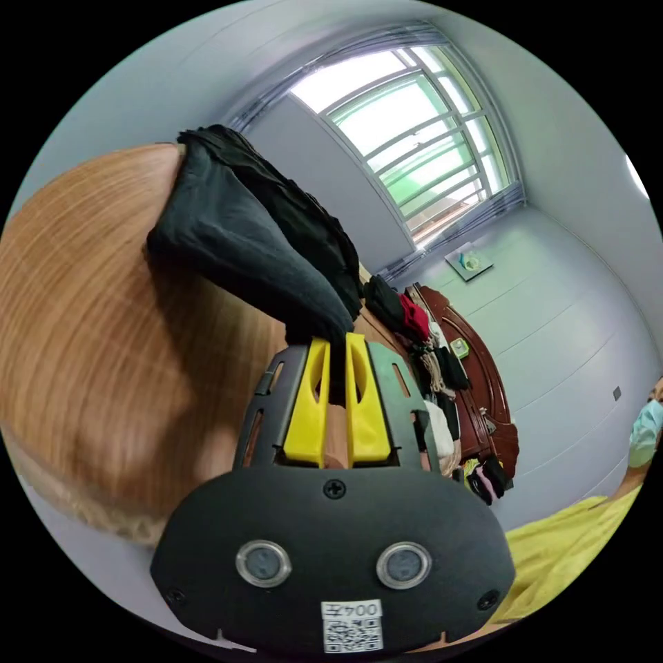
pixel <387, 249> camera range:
2.7 m
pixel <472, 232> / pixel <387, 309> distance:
2.6 m
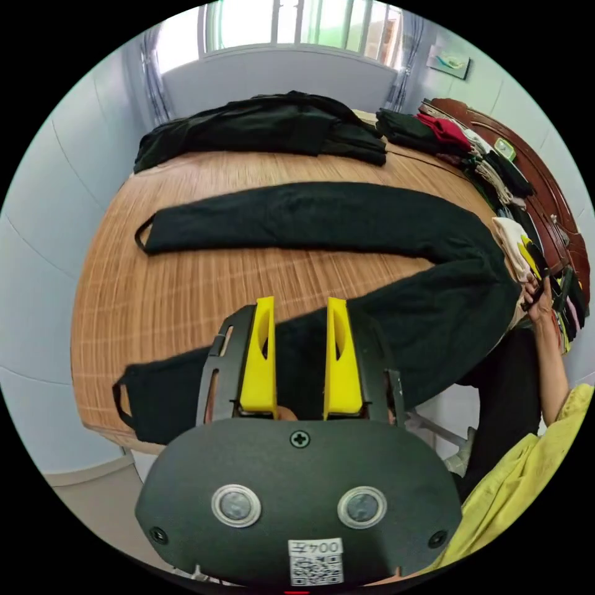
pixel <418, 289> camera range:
0.3 m
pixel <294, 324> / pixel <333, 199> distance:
0.3 m
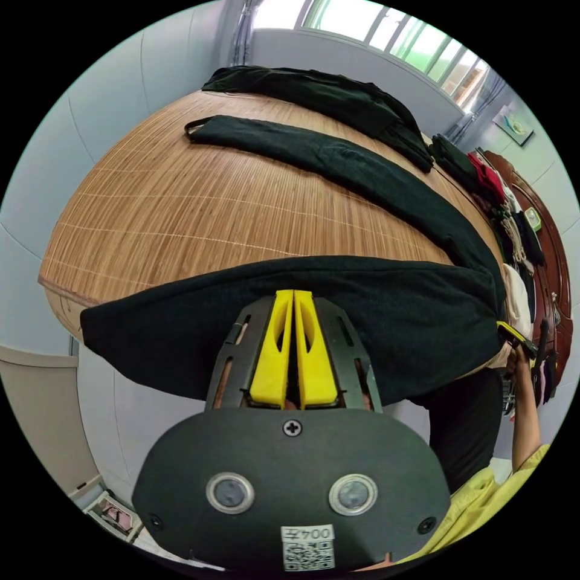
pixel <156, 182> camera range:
0.2 m
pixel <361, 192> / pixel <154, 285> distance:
0.4 m
